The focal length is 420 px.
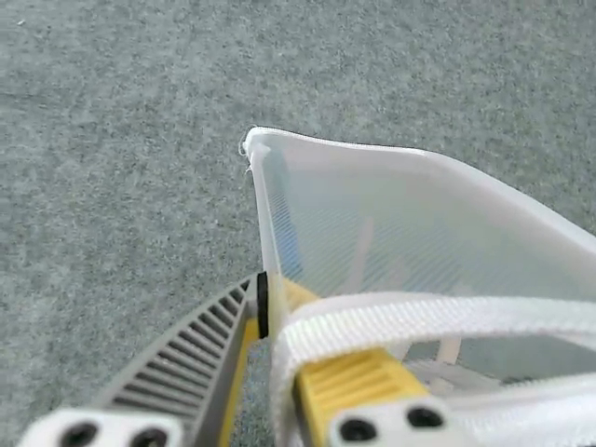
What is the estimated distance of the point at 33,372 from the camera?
0.710 feet

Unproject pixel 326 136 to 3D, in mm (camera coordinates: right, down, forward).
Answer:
(27, -56, 291)

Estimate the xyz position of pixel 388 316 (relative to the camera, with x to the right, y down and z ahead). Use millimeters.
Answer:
(24, 23, 100)

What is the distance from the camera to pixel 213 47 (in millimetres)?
286

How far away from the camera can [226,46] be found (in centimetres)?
28.9

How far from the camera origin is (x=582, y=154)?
0.343 m

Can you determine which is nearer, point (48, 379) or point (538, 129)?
point (48, 379)

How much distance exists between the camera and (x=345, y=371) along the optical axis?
91mm

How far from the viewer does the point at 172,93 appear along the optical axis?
27.2cm

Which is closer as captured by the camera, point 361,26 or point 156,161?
point 156,161

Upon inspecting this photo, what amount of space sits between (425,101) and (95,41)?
0.755 feet

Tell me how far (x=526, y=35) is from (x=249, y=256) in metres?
0.304

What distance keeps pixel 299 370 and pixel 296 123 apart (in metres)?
0.218

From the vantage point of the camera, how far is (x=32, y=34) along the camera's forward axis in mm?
259

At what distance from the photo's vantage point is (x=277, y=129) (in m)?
0.282

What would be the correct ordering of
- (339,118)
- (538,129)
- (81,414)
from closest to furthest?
(81,414) < (339,118) < (538,129)

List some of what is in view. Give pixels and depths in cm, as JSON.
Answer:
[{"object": "webbing strap", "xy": [429, 318], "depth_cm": 9.9}]

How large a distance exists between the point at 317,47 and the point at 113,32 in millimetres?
137
